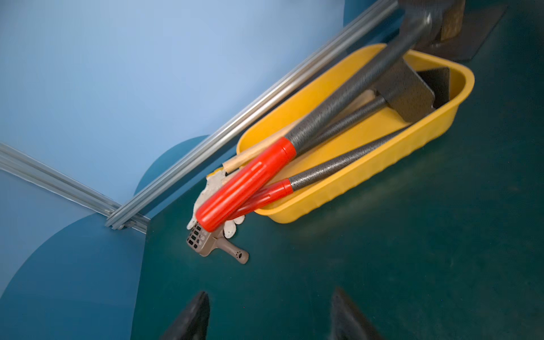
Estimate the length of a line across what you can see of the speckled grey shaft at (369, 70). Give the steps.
True size ≈ 19.7 cm
Endpoints: (292, 143), (428, 17)
Size in the image = √((428 − 292)² + (143 − 17)²) = 185 px
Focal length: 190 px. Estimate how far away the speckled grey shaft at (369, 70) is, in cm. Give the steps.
Distance from the camera = focal length × true size / size in the image = 190 × 19.7 / 185 = 20.2 cm
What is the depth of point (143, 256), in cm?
51.3
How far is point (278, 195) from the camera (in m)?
0.266
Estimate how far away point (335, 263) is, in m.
0.271
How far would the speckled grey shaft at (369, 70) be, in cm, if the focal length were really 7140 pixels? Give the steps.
Distance from the camera = focal length × true size / size in the image = 7140 × 19.7 / 185 = 760.3 cm
